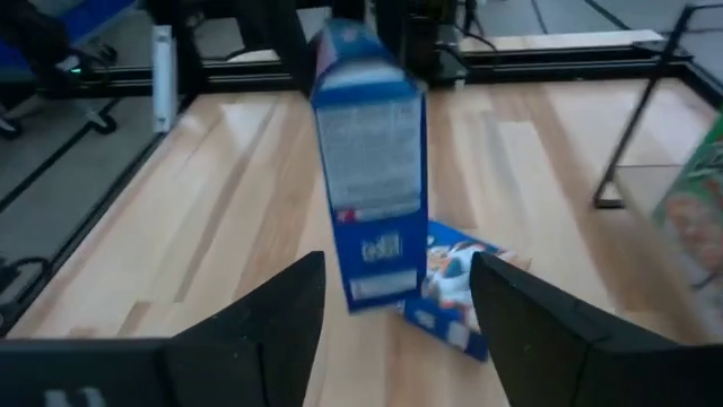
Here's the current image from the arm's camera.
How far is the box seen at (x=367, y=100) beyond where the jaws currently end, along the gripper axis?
~2.9 centimeters
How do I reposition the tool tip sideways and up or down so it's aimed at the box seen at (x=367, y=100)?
1.0 centimeters left, 4.5 centimeters up
